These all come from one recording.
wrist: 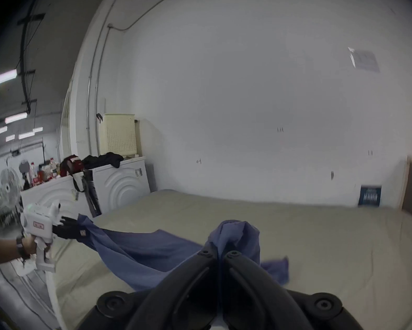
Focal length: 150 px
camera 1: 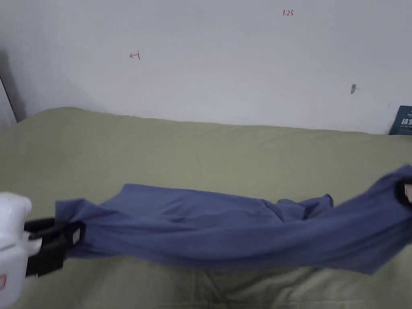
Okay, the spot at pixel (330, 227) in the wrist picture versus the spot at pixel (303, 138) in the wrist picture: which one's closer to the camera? spot at pixel (330, 227) in the wrist picture
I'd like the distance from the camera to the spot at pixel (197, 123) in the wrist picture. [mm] 1157
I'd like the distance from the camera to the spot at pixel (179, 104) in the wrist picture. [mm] 1238
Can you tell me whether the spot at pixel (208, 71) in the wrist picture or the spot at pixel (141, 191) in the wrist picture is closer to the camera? spot at pixel (208, 71) in the wrist picture
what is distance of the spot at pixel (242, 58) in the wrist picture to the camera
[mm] 877
